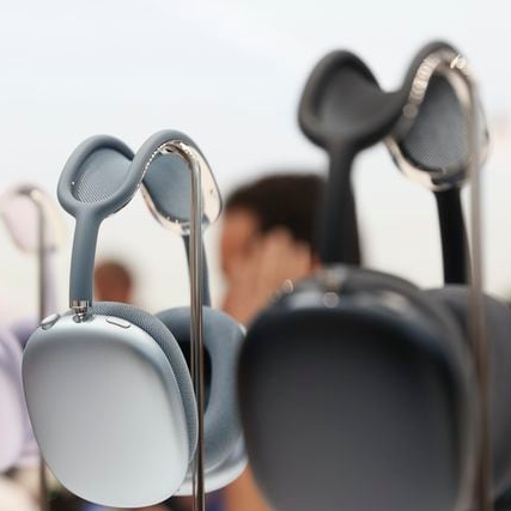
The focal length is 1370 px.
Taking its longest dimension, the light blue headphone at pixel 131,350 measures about 0.16 m.
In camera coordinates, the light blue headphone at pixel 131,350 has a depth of 0.57 m.
